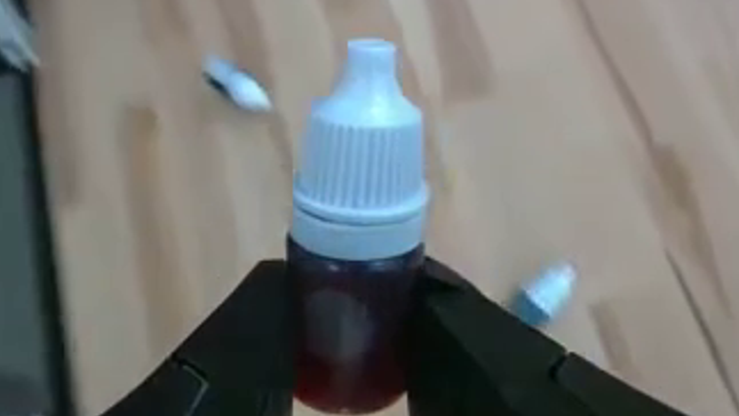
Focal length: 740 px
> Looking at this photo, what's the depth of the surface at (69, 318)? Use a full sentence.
The photo places the surface at (69, 318) at a depth of 49.1 centimeters.
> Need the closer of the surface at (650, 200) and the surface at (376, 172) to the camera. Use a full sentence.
The surface at (650, 200) and the surface at (376, 172) differ in depth, and the closer of them is the surface at (376, 172).
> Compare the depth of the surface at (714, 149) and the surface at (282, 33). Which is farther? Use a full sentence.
Of the surface at (714, 149) and the surface at (282, 33), the more distant from the viewpoint is the surface at (282, 33).
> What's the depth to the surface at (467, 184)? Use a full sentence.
From where the picture was taken, the surface at (467, 184) is about 42.2 centimeters away.
